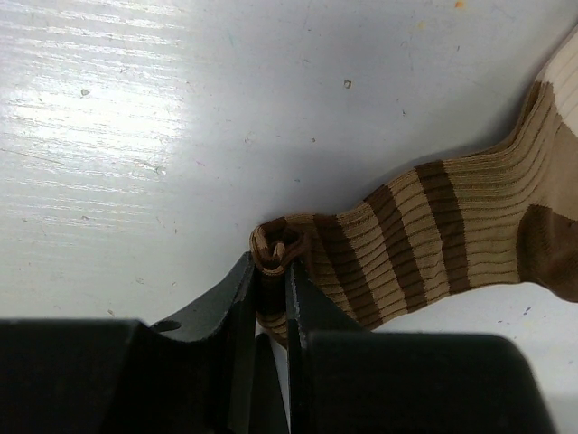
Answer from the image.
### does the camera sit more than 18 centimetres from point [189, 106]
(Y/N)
N

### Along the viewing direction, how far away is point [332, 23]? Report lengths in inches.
Point [332, 23] has a depth from the camera of 4.4 inches.

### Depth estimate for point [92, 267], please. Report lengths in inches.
Looking through the camera, point [92, 267] is about 5.9 inches away.

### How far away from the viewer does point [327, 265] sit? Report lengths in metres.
The distance between the lens and point [327, 265] is 0.155 metres.

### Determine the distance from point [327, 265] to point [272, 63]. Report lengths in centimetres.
Point [272, 63] lies at a distance from point [327, 265] of about 8.4 centimetres.

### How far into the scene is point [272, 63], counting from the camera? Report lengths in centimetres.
From where the picture was taken, point [272, 63] is about 11.7 centimetres away.

